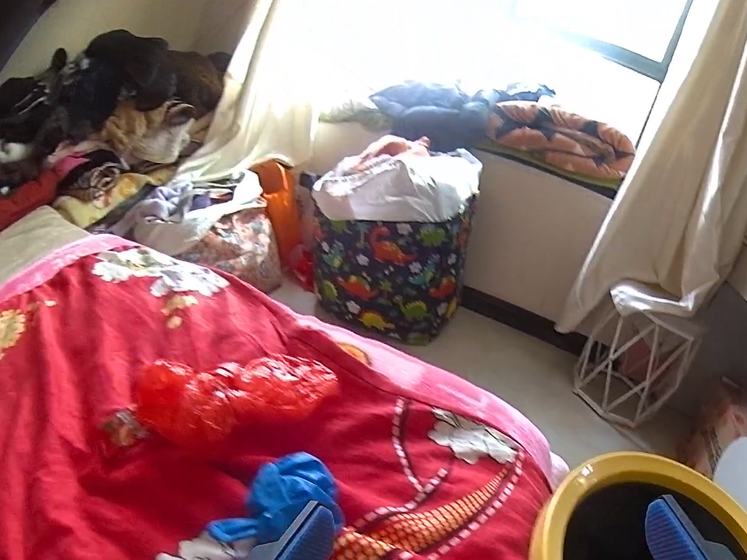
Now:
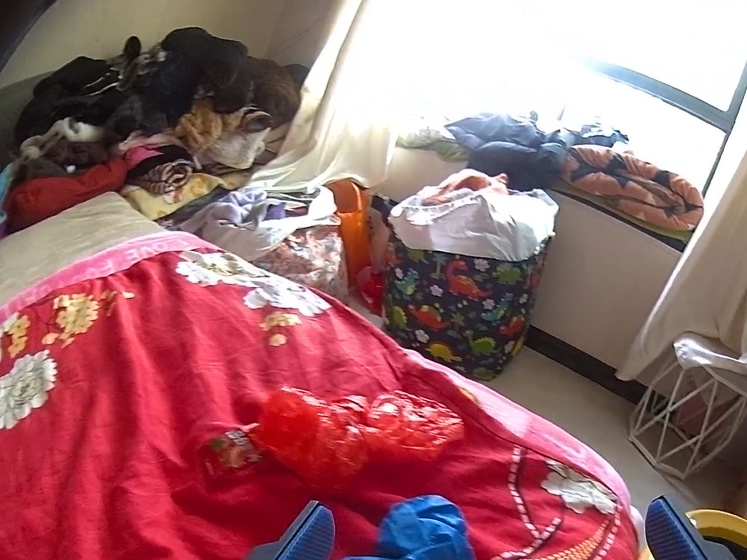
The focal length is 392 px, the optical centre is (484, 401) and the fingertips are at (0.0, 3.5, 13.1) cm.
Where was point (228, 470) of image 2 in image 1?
[119, 449]
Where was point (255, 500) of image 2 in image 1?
[143, 475]
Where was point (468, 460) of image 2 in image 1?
[348, 416]
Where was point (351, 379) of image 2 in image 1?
[236, 348]
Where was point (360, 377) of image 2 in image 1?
[244, 345]
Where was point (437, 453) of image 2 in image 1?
[310, 411]
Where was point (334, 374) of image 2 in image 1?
[222, 347]
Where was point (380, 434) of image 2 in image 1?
[249, 397]
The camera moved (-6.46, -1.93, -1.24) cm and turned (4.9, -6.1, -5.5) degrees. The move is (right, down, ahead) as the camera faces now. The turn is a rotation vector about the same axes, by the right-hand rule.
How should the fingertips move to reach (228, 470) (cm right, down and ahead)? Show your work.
Same point in image 1: (119, 449)
Lens distortion: too large to triangulate
Depth ≈ 21.1 cm
Right of the camera ≈ -16.6 cm
Down from the camera ≈ 4.5 cm
From the fingertips = (right, down, depth) − fingertips = (-16.6, 4.5, 21.1) − (0.0, 3.5, 13.1) = (-16.6, 1.0, 8.0) cm
Between the fingers? no
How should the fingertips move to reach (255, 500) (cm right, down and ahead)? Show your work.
Same point in image 1: (143, 475)
Lens distortion: too large to triangulate
Depth ≈ 21.2 cm
Right of the camera ≈ -14.6 cm
Down from the camera ≈ 6.3 cm
From the fingertips = (right, down, depth) − fingertips = (-14.6, 6.3, 21.2) − (0.0, 3.5, 13.1) = (-14.6, 2.8, 8.1) cm
Between the fingers? no
